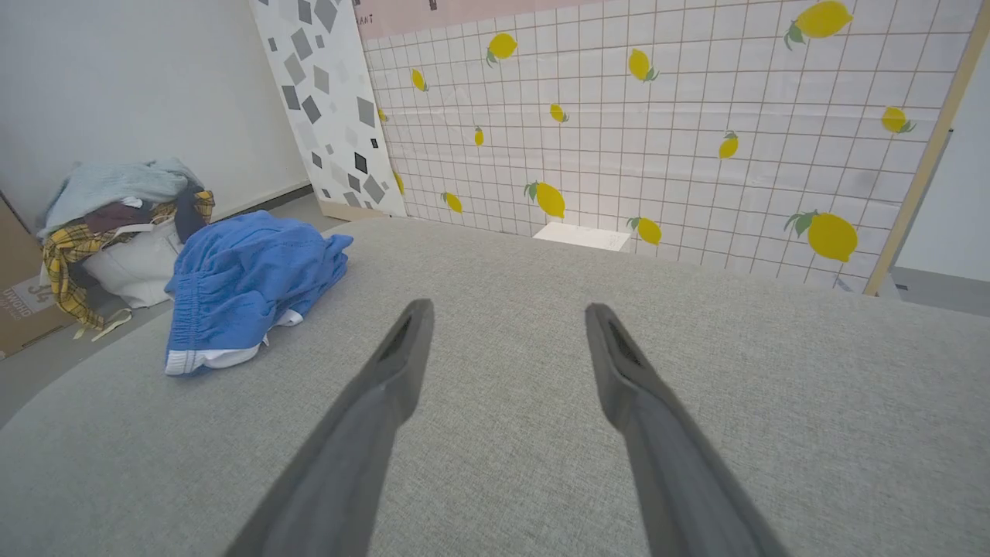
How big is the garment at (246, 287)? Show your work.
Physical size ~ 15.4 cm
Opposite edges: (175, 306), (345, 261)
Size in the image = sqrt((345 - 175)**2 + (306 - 261)**2) = 176 px
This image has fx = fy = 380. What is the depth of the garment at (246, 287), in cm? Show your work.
Depth = focal length * physical size / size in the image = 380 * 15.4 / 176 = 33.2 cm
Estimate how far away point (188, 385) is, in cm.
31.2
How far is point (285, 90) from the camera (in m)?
1.357
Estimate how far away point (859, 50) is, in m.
0.551
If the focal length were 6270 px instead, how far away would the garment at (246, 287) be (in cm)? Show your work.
Depth = focal length * physical size / size in the image = 6270 * 15.4 / 176 = 548.6 cm
